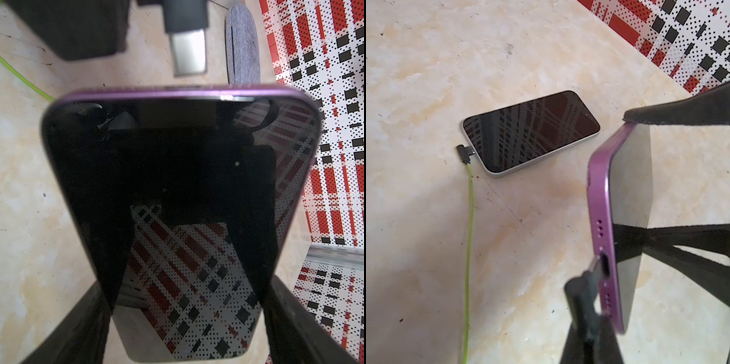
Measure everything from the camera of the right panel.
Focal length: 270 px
does the silver-edged phone at (530, 130) sit further than 65 centimeters away from the lens
Reply YES or NO.
Answer: NO
does pixel (545, 138) sit further than 44 centimeters away from the lens
Reply YES or NO.
Answer: NO
does the black angled plug at (464, 153) sit further than 65 centimeters away from the lens
Reply YES or NO.
Answer: NO
does pixel (498, 9) sit further than 90 centimeters away from the lens
Reply YES or NO.
Answer: NO
does pixel (447, 302) sit further than 40 centimeters away from the lens
Reply YES or NO.
Answer: NO
does pixel (391, 102) sit further than 10 centimeters away from the lens
Reply YES or NO.
Answer: YES
Please report the distance between the lens and pixel (608, 112). Give it in centimeters.
Answer: 36.2 centimeters
